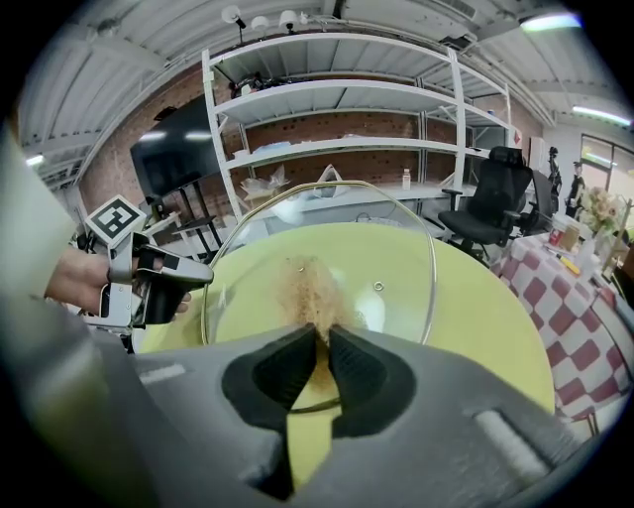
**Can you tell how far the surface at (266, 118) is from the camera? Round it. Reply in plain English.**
The camera is separated from the surface at (266, 118) by 1.2 metres.

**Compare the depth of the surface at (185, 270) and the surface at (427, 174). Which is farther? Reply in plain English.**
Seen from the camera, of the surface at (185, 270) and the surface at (427, 174) the further one is the surface at (427, 174).

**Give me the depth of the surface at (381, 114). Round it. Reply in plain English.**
Measured from the camera, the surface at (381, 114) is 1.3 metres away.

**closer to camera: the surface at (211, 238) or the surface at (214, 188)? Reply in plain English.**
Between the surface at (211, 238) and the surface at (214, 188), the lens is nearest to the surface at (214, 188).

